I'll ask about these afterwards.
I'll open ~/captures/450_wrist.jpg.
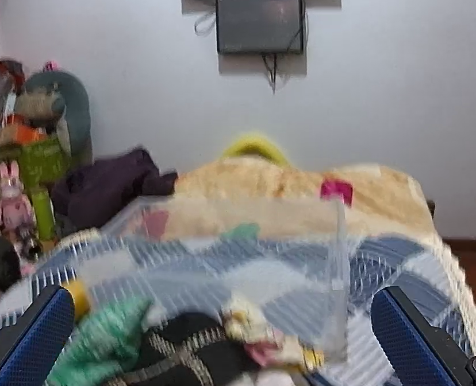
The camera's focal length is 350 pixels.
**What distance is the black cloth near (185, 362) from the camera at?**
Its depth is about 0.211m.

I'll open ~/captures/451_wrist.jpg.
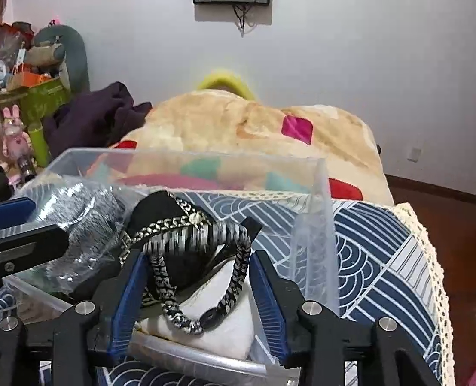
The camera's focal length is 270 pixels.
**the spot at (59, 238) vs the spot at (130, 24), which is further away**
The spot at (130, 24), by depth.

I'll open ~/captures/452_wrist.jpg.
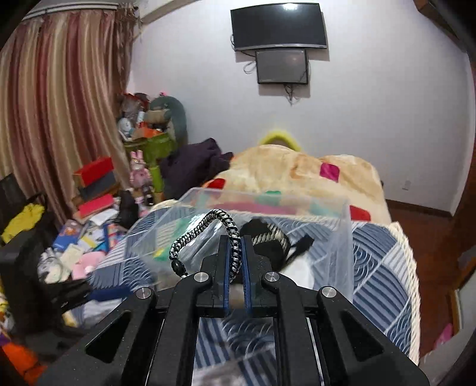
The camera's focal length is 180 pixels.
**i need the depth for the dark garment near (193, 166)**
Depth: 0.732m.

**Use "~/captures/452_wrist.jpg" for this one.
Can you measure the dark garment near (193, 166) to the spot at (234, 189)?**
Roughly 0.202m.

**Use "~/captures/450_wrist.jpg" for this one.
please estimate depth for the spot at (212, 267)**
0.416m or so.

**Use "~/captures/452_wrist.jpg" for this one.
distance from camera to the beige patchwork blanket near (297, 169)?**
Approximately 0.687m.

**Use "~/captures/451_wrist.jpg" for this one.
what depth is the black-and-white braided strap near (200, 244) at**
0.127m, roughly.

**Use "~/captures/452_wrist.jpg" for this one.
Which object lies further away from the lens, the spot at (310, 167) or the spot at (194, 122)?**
It would be the spot at (194, 122).

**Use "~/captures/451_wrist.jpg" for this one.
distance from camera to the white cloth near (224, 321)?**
0.115m or so.

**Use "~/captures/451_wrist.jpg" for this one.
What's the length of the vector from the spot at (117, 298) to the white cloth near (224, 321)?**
Estimated: 0.057m.

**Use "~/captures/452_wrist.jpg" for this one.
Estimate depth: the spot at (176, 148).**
I'd say 1.698m.

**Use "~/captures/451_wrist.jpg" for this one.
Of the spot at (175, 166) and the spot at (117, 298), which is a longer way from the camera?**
The spot at (175, 166) is the more distant one.

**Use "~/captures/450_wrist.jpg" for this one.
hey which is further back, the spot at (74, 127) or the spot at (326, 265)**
Probably the spot at (74, 127).

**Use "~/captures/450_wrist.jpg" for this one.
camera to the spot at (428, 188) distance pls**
Around 1.632m.

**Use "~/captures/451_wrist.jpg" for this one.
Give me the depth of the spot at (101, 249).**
Around 0.144m.

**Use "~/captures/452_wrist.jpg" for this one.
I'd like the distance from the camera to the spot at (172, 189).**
Depth: 0.762m.

